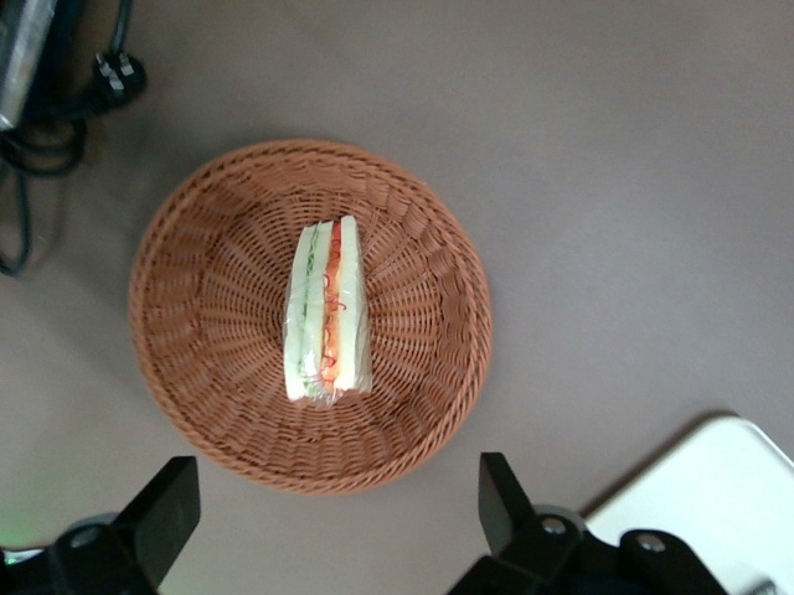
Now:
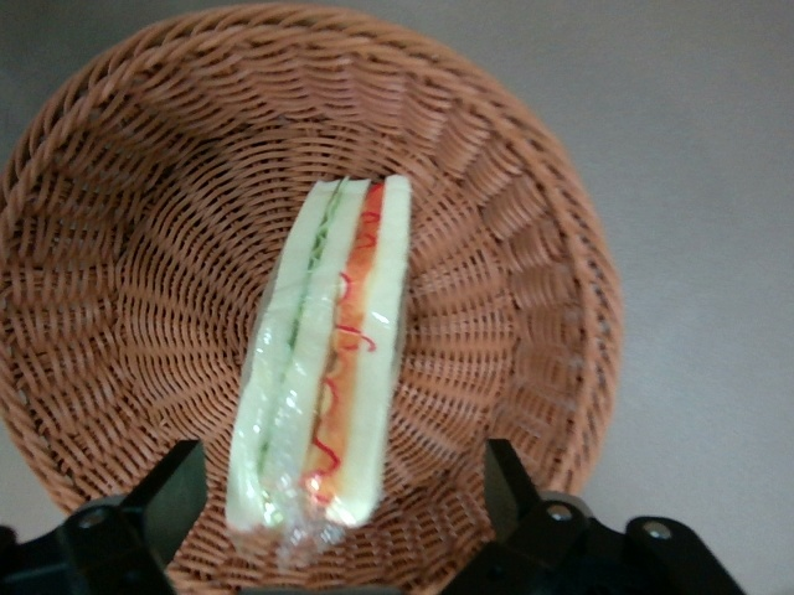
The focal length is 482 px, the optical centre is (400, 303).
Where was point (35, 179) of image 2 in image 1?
[154, 257]
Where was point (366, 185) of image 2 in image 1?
[331, 224]
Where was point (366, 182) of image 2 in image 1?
[331, 223]
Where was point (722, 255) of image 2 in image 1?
[553, 222]
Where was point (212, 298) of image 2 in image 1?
[256, 307]
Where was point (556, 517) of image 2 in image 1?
on the gripper
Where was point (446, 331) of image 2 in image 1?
[395, 299]
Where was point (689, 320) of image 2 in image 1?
[543, 265]
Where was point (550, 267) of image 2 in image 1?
[441, 250]
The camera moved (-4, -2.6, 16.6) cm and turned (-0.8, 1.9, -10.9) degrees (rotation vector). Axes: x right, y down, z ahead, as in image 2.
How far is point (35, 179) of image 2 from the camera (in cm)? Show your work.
Match in image 1: (154, 257)
Lens distortion: small
With the camera's turn undone = (154, 257) rotated by (0.8, -1.9, 10.9) degrees = (147, 201)
Shift in x = 147 - 35 = 112 px
Pixels from centre = 147 - 400 = -253 px
Depth = (focal length · move right - pixels from centre · move ahead) / shift = (482 · (-4) - (-253) · 16.6) / 112 = (-1928 - (-4199.8)) / 112 = 2271.8 / 112 = 20.3 cm
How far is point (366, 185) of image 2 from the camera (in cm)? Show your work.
Match in image 1: (331, 224)
Lens distortion: small
With the camera's turn undone = (331, 224) rotated by (0.8, -1.9, 10.9) degrees = (331, 203)
Shift in x = 331 - 366 = -35 px
Pixels from centre = 331 - 400 = -69 px
Depth = (focal length · move right - pixels from centre · move ahead) / shift = (482 · (-4) - (-69) · 16.6) / (-35) = (-1928 - (-1145.4)) / (-35) = -782.6 / (-35) = 22.4 cm
